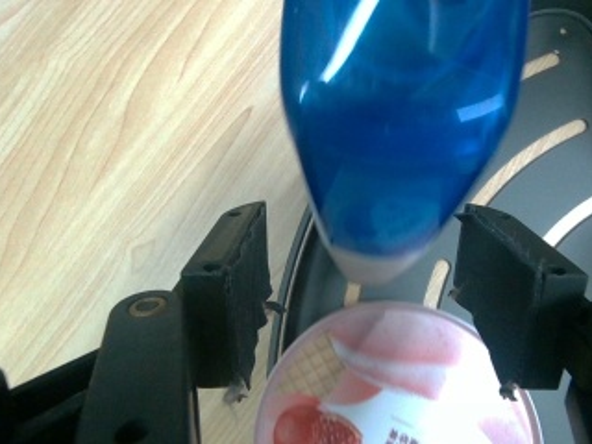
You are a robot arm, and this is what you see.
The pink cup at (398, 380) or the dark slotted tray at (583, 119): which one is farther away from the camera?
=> dark slotted tray
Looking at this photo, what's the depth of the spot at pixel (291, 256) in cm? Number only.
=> 21.5
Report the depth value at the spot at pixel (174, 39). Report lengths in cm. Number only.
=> 24.6
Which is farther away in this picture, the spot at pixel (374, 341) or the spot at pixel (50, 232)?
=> spot at pixel (50, 232)
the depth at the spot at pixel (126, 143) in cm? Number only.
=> 24.1
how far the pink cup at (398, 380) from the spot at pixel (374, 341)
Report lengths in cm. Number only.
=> 1.5
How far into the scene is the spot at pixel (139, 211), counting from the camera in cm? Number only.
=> 23.4
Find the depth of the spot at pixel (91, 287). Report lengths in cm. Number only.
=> 23.2
